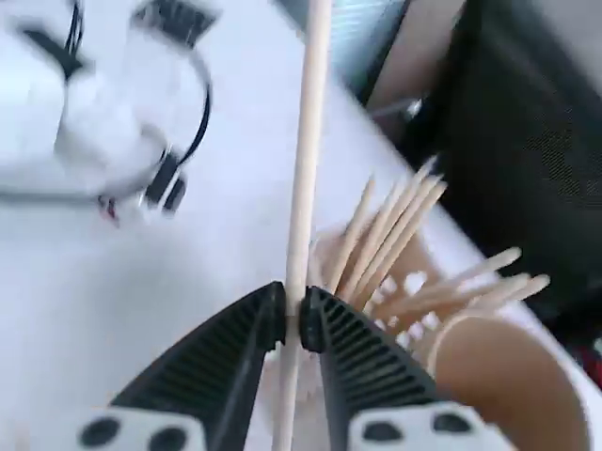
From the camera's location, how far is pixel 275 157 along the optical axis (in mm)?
381

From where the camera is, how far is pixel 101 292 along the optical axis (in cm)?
28.7

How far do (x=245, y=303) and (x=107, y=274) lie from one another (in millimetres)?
209

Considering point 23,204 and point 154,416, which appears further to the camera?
point 23,204

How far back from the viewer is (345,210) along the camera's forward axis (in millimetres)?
408

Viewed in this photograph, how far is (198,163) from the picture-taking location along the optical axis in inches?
13.94

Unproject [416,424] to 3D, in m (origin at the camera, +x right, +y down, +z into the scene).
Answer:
(0.019, 0.035, 0.076)

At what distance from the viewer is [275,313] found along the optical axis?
123 mm

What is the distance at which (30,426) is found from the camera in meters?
0.247

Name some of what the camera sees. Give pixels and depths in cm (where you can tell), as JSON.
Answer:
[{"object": "brown paper cup", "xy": [498, 376]}, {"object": "single wooden chopstick", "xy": [310, 142], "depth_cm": 11.8}]

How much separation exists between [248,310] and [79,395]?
0.692 ft

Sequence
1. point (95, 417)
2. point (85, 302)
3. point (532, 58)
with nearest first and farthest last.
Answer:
point (95, 417) → point (85, 302) → point (532, 58)

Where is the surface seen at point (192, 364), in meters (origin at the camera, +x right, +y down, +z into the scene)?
(-0.027, 0.031, 0.096)

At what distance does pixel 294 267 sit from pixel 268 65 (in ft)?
1.163

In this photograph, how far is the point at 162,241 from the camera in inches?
12.39

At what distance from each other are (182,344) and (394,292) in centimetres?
17.9

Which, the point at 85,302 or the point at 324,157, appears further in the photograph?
the point at 324,157

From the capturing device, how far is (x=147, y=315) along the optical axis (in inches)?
11.46
